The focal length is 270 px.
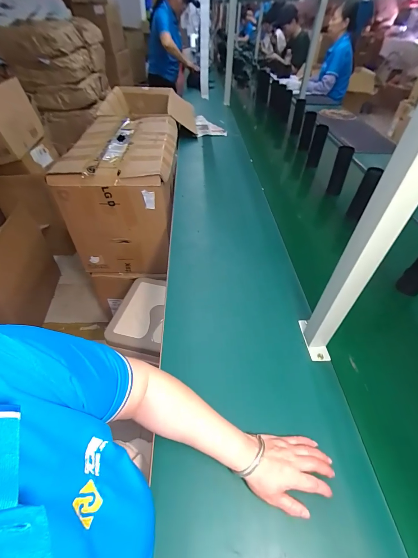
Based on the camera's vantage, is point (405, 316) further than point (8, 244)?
No

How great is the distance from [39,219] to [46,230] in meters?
0.075

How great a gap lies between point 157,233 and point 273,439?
778mm

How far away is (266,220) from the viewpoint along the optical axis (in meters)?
0.922

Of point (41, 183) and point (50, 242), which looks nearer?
point (41, 183)

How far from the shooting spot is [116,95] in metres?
1.805

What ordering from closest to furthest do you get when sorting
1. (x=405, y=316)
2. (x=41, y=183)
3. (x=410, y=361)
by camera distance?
(x=410, y=361), (x=405, y=316), (x=41, y=183)

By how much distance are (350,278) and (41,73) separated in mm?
2614

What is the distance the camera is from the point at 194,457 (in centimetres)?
42.7

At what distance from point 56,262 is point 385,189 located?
6.481 feet

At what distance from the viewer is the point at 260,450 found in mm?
397

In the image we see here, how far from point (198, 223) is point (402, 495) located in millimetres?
849

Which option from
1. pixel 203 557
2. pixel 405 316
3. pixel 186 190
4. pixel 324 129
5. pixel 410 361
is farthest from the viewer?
pixel 324 129

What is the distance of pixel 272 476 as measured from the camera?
0.377 m

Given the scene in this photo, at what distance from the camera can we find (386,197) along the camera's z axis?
1.084 ft

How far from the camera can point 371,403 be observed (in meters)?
0.531

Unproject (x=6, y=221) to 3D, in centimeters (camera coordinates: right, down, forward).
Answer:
(-122.8, -34.8, 162.9)

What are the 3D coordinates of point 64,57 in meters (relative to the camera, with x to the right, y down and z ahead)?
(-1.063, -1.626, 1.974)

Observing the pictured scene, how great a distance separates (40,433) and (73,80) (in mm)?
2670

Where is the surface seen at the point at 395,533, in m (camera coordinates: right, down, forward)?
(0.261, 0.355, 0.376)

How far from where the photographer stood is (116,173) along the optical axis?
0.878 metres

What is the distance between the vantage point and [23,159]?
1.490 metres

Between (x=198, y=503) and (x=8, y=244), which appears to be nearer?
(x=198, y=503)
